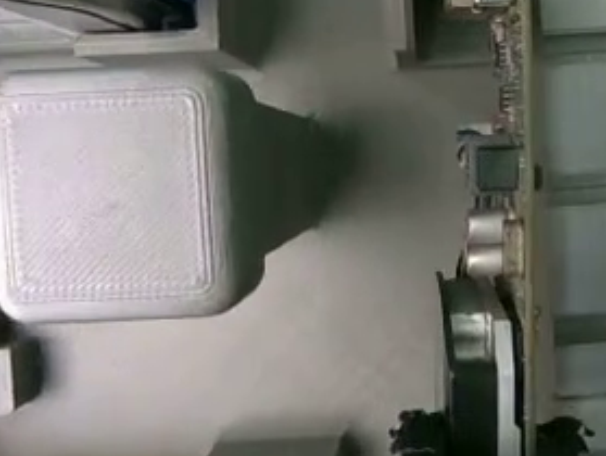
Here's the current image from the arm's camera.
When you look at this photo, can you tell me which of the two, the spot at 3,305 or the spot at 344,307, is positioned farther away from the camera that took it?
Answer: the spot at 344,307
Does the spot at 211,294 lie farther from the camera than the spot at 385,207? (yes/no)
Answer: no
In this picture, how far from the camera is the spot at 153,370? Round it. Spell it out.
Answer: ten inches
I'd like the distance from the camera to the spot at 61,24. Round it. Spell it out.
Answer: eight inches
